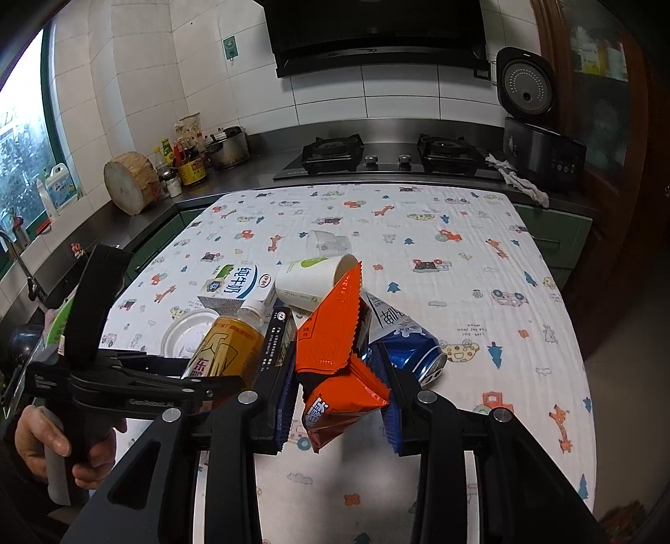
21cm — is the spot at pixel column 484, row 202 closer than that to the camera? No
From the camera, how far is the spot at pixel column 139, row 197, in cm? About 80cm
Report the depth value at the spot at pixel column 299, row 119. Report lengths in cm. About 104cm
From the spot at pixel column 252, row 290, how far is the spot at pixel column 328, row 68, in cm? About 105cm
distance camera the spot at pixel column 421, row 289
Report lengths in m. About 0.31m
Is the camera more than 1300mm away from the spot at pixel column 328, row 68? No
